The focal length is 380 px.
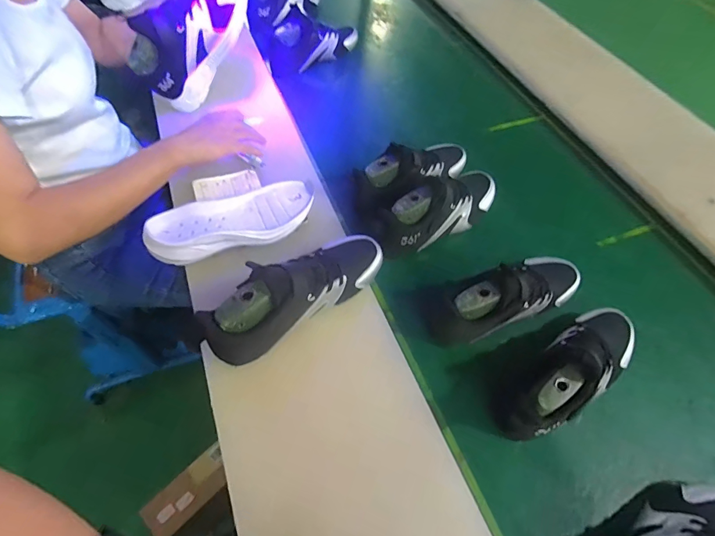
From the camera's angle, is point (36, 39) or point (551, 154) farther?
point (551, 154)

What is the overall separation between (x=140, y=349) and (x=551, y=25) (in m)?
1.390

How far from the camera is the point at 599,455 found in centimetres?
48.4

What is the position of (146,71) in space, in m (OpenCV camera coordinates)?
(-0.351, -0.327, 0.639)

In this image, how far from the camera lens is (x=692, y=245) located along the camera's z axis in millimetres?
666

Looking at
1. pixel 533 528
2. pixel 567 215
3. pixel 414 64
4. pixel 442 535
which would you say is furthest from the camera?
pixel 414 64

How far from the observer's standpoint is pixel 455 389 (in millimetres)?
519

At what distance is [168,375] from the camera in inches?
44.87

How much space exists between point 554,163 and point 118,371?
1232 millimetres

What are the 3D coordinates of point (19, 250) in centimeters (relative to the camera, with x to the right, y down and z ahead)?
(-39.0, -2.0, 44.4)

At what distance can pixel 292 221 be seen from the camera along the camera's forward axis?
22.08 inches

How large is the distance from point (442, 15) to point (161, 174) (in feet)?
3.139

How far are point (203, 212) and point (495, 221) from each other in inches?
19.49

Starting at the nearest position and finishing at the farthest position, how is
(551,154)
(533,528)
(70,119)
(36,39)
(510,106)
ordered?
(533,528) < (36,39) < (70,119) < (551,154) < (510,106)

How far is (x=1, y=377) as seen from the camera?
1.190m

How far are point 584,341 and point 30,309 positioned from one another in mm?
978

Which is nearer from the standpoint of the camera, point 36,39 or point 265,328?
point 265,328

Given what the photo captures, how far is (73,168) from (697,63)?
262.6 cm

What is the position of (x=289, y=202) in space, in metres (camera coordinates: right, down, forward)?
(-0.102, -0.100, 0.581)

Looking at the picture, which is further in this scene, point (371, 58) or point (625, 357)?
point (371, 58)

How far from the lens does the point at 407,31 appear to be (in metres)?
1.026

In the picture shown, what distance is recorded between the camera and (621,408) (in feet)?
1.673

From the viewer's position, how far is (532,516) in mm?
440
